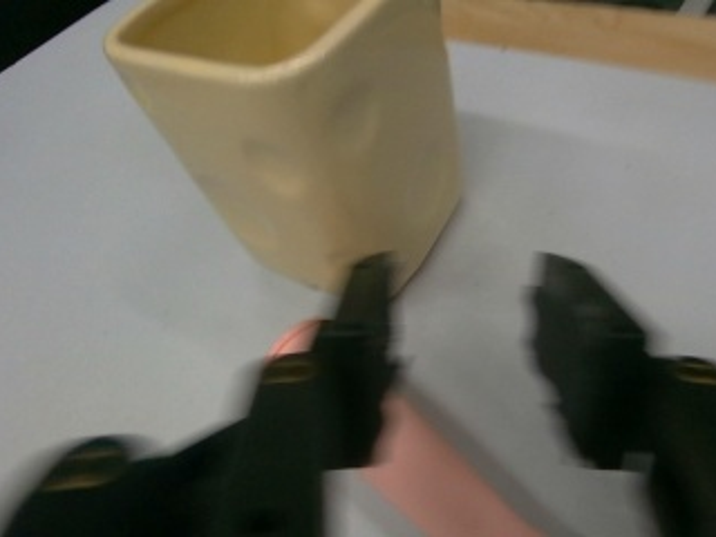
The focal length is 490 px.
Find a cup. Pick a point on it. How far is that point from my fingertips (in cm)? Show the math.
Where the fingertips would meet: at (453, 296), depth: about 11.2 cm
Cup: at (291, 90), depth: about 11.7 cm
Forward = object depth - fingertip depth = 11.7 - 11.2 = 0.5 cm
Right of the fingertips: about -3.9 cm
Down from the fingertips: about -4.9 cm
Total distance = sqrt(forward^2 + right^2 + down^2) = sqrt(0.5^2 + (-3.9)^2 + (-4.9)^2) = 6.3 cm
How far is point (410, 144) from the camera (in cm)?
16.2
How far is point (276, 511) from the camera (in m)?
0.049
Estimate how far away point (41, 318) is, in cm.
23.3
